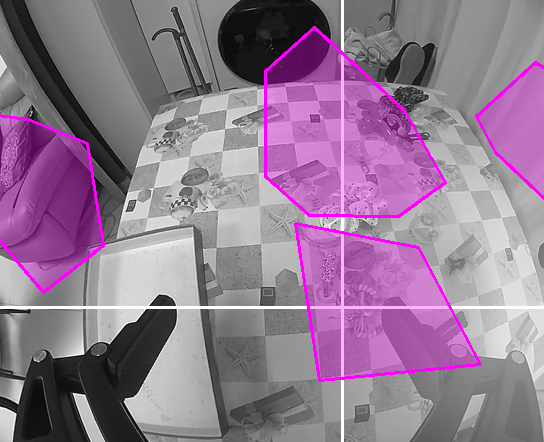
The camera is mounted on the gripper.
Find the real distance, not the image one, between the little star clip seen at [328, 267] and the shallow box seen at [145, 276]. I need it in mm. 278 millimeters
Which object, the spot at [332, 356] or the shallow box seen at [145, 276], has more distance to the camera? the shallow box seen at [145, 276]
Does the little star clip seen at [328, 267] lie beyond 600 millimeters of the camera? no
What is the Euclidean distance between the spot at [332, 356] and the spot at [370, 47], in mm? 1019 millimeters
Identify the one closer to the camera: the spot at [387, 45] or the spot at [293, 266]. the spot at [293, 266]
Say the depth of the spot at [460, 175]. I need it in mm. 380 millimeters
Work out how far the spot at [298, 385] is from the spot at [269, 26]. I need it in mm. 1171 millimeters
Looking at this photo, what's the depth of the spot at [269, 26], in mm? 799 millimeters
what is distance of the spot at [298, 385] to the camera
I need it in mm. 259 millimeters
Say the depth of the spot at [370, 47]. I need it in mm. 729 millimeters
